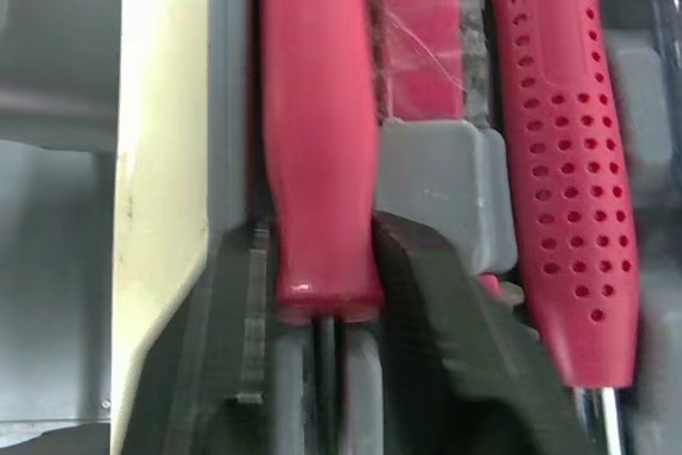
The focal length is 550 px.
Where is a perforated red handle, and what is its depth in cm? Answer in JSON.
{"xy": [575, 225], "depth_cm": 10.2}
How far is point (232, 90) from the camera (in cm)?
10.9
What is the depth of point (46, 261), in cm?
85.2
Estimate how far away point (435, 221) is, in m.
0.102
